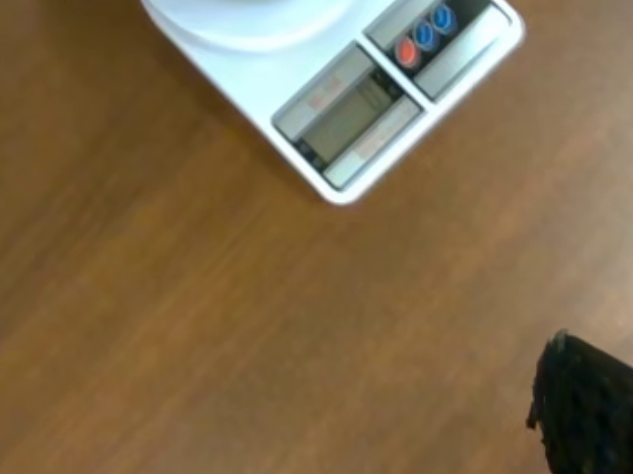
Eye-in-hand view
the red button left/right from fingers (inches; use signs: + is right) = 3
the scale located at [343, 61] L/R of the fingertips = right
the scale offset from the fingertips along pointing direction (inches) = 10
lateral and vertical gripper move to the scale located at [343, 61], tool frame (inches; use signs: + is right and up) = (2, -1)
